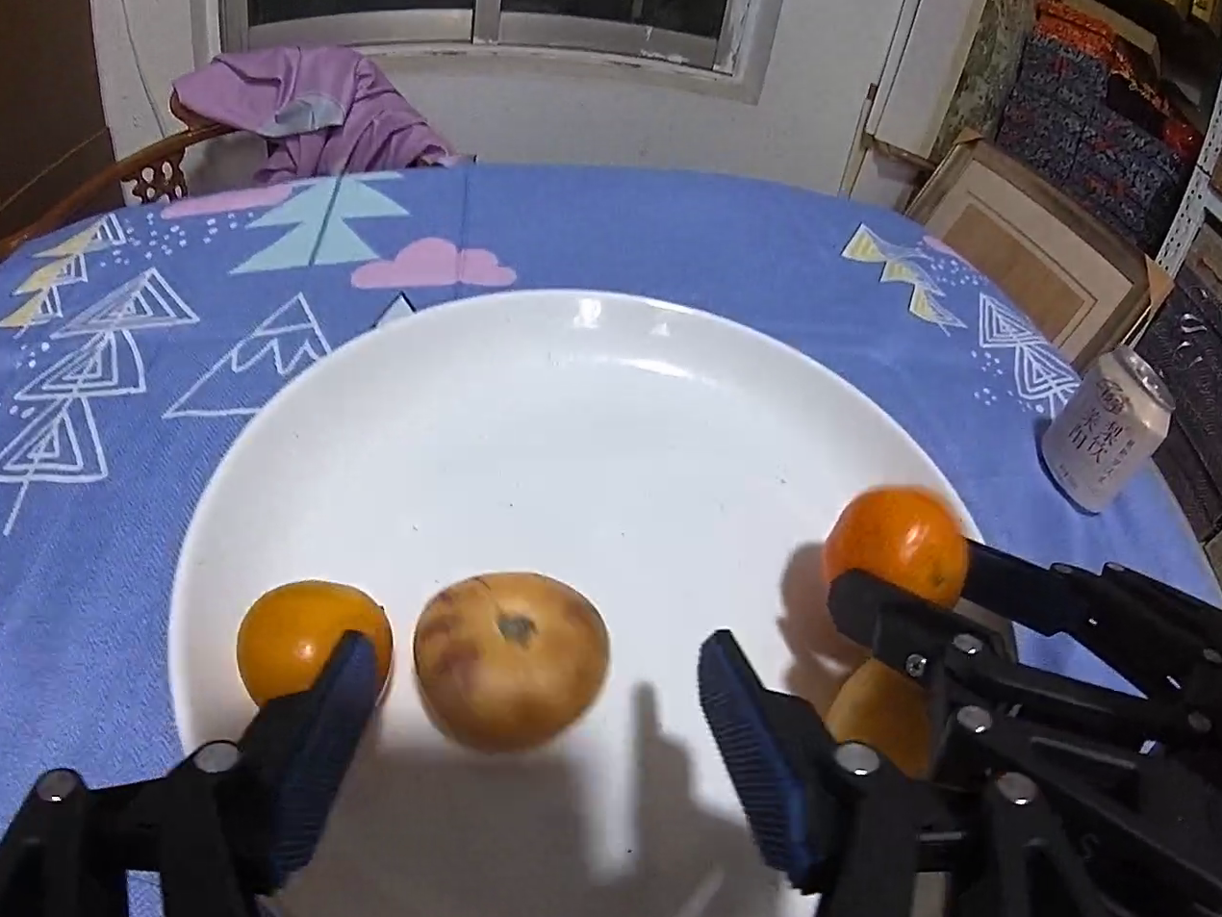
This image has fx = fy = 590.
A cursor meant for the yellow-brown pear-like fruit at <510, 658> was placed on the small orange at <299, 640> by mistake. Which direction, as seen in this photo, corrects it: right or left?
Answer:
right
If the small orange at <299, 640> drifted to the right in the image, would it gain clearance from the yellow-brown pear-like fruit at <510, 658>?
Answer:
no
